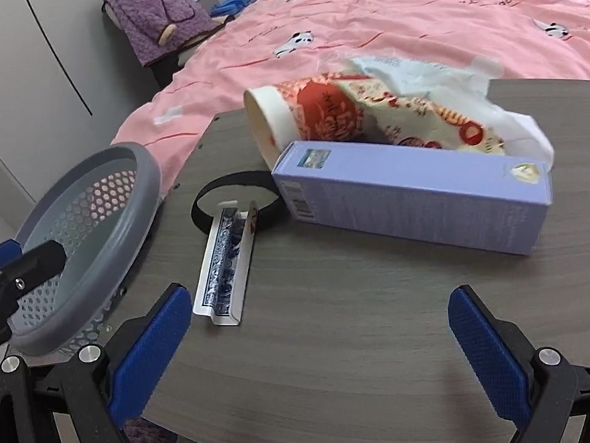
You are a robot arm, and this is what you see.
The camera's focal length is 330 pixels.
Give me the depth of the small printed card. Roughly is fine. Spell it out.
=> one hundred eighty-six millimetres
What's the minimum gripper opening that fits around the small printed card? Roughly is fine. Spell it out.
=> twenty-nine millimetres
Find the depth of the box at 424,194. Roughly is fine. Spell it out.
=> one hundred fifty-one millimetres
